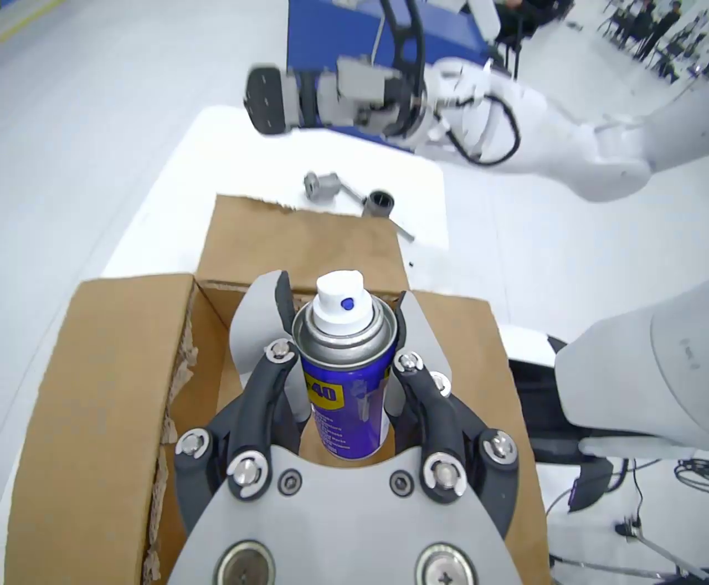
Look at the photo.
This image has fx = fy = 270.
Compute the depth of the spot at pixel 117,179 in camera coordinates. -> ~47.8 in
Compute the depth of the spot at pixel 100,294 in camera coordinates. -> ~9.6 in
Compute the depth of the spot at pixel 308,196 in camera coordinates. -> ~21.6 in
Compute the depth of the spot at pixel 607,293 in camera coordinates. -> ~62.5 in
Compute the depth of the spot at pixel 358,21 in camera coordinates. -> ~27.7 in
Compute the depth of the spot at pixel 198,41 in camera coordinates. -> ~69.9 in
